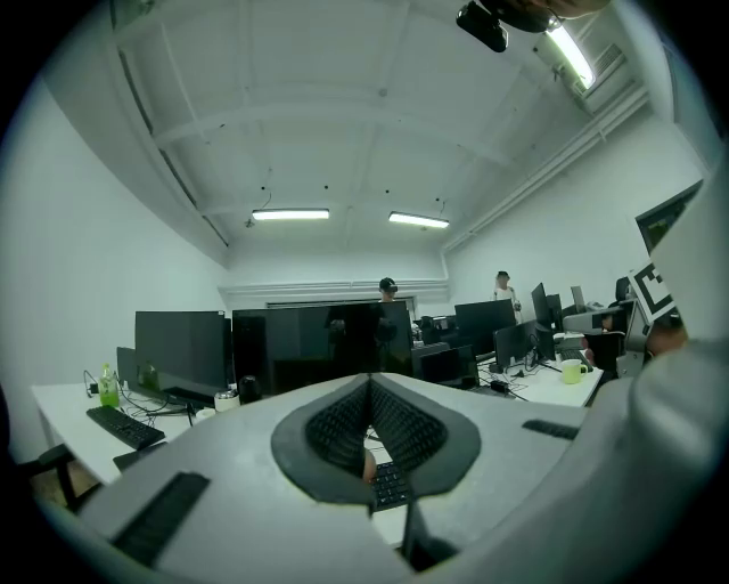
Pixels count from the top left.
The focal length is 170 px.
### How long would a straight line from point (x=300, y=270) to point (x=327, y=250) be? Answer in meters. Round it.
0.8

### How long would a straight line from point (x=498, y=245) to point (x=354, y=292) be? Answer in meters. Round it.
3.1

### How long would a straight line from point (x=481, y=326) to point (x=489, y=195) be? Answer in meters. Round it.
3.2

### Which sits closer to the camera, point (x=317, y=252) or point (x=498, y=245), in this frame?
point (x=498, y=245)

### Looking at this photo, what's the depth of point (x=481, y=326)? Answer in meters. Round it.
1.1

### Find out if point (x=327, y=250) is farther than 2 metres from the camera
Yes

